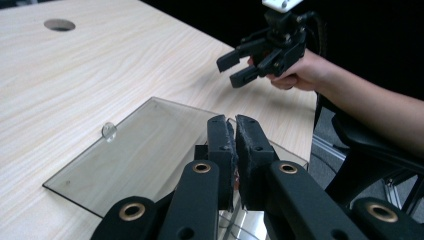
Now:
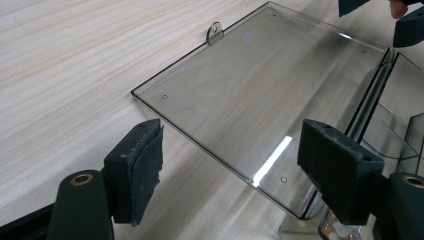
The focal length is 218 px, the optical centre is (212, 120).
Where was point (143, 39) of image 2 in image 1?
[54, 145]
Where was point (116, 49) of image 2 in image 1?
[33, 157]
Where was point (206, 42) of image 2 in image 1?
[102, 137]
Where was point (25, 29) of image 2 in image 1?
out of view
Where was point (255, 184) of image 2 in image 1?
hidden
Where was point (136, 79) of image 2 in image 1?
[48, 174]
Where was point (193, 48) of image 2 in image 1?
[92, 143]
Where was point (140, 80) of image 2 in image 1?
[50, 174]
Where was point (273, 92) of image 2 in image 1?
[153, 160]
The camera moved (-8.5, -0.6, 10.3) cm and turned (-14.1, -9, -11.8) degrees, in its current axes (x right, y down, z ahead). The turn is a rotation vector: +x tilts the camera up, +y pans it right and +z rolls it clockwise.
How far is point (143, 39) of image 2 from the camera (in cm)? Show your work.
In image 1: (54, 145)
Lens distortion: small
Corrected for the turn = (54, 145) rotated by (14.1, 9, 11.8) degrees = (102, 64)
Parallax in x = 102 - 143 = -41 px
Pixels from centre = 102 - 212 = -110 px
Depth = (focal length × move right - pixels from centre × move ahead) / parallax = (218 × (-8.5) - (-110) × 10.3) / (-41) = (-1853 - (-1133)) / (-41) = -720 / (-41) = 17.6 cm
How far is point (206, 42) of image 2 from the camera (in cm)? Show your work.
In image 1: (102, 137)
Lens distortion: small
Corrected for the turn = (102, 137) rotated by (14.1, 9, 11.8) degrees = (144, 65)
Parallax in x = 144 - 206 = -62 px
Pixels from centre = 144 - 212 = -68 px
Depth = (focal length × move right - pixels from centre × move ahead) / parallax = (218 × (-8.5) - (-68) × 10.3) / (-62) = (-1853 - (-700.4)) / (-62) = -1152.6 / (-62) = 18.6 cm
